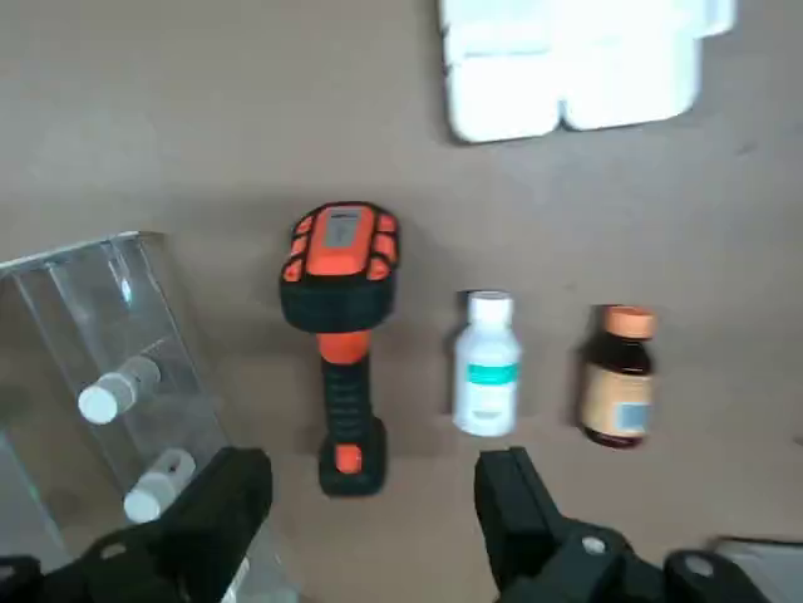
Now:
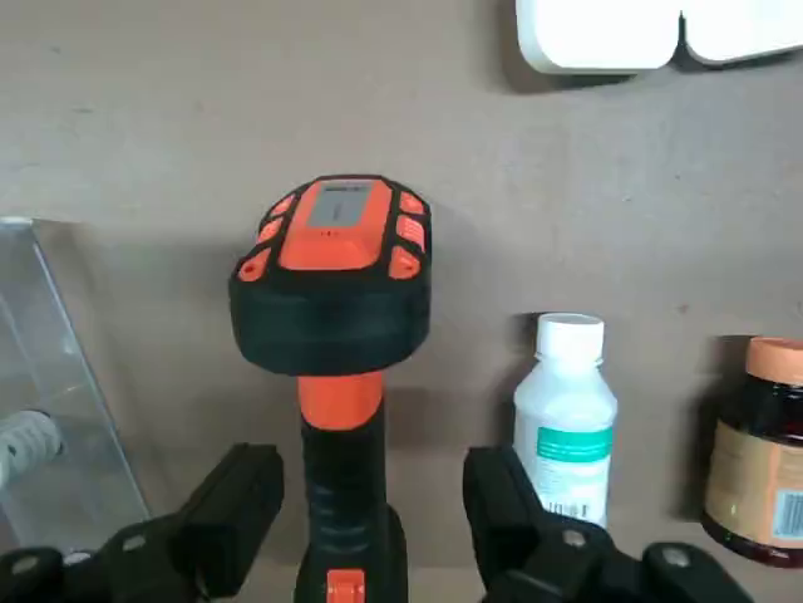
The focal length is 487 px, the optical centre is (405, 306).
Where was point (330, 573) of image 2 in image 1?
[338, 447]
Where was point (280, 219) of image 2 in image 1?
[305, 237]
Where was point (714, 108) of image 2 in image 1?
[587, 156]
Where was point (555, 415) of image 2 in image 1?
[479, 356]
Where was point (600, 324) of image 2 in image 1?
[508, 300]
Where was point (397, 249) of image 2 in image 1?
[374, 260]
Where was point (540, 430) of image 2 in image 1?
[469, 366]
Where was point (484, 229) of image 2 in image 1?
[435, 235]
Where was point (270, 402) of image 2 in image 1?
[296, 348]
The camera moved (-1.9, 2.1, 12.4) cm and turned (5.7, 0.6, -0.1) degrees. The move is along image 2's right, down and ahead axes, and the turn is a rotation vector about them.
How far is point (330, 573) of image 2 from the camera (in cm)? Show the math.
In image 1: (338, 447)
Lens distortion: small
With the camera's turn undone = (338, 447) rotated by (-5.7, -0.6, 0.1) degrees = (330, 501)
Disparity in y = 501 - 573 = -72 px
Pixels from centre = 501 - 306 = 195 px
Depth = (focal length * move down - pixels from centre * move ahead) / disparity = (487 * 2.1 - 195 * 12.4) / (-72) = (1022.7 - 2418) / (-72) = -1395.3 / (-72) = 19.4 cm
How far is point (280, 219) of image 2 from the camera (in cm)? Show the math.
In image 1: (305, 237)
Lens distortion: small
With the camera's turn undone = (305, 237) rotated by (-5.7, -0.6, 0.1) degrees = (301, 286)
Disparity in y = 286 - 219 = 67 px
Pixels from centre = 286 - 306 = -20 px
Depth = (focal length * move down - pixels from centre * move ahead) / disparity = (487 * 2.1 - (-20) * 12.4) / 67 = (1022.7 - (-248)) / 67 = 1270.7 / 67 = 19.0 cm
